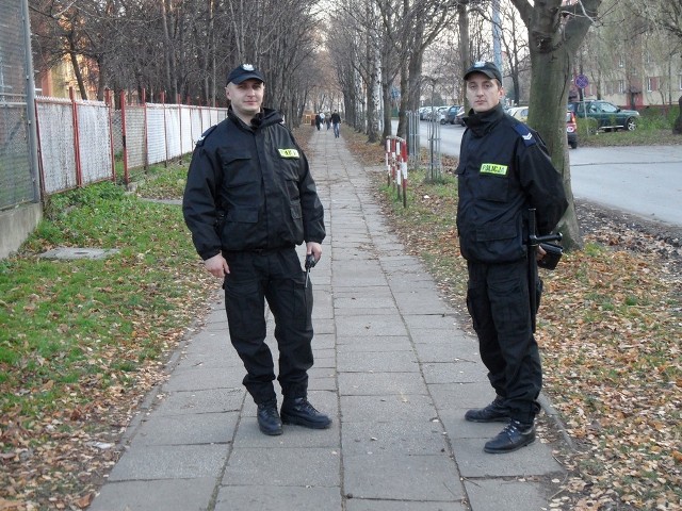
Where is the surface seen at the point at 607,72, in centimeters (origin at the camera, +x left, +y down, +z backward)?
(-1612, -1104, -5506)

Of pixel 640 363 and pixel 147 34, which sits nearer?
pixel 640 363

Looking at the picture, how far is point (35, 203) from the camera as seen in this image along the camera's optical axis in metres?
11.6

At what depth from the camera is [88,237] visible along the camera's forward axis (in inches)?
454

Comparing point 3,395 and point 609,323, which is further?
point 609,323

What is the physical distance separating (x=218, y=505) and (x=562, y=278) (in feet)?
19.1

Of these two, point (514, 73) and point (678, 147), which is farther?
point (514, 73)

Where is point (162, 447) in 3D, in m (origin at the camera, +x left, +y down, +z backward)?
(0.96, 1.04, -4.91)

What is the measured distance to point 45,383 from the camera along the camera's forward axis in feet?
19.4

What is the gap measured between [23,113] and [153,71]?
78.6 ft

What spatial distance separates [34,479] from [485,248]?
254cm

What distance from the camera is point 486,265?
4812mm

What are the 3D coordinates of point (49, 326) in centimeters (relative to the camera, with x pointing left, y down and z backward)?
(228, 55, -713)

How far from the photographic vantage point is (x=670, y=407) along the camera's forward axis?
5324mm

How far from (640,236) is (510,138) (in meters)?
8.25

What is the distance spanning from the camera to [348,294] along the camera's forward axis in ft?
30.0

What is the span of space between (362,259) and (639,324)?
4.74m

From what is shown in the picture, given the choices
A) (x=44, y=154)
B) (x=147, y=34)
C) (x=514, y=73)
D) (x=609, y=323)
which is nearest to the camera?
(x=609, y=323)

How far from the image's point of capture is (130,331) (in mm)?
7402

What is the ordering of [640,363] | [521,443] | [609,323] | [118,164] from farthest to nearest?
[118,164] > [609,323] > [640,363] > [521,443]

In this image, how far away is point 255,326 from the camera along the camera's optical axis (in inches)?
197

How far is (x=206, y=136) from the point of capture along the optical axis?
491 centimetres

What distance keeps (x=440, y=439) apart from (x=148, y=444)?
1596 millimetres
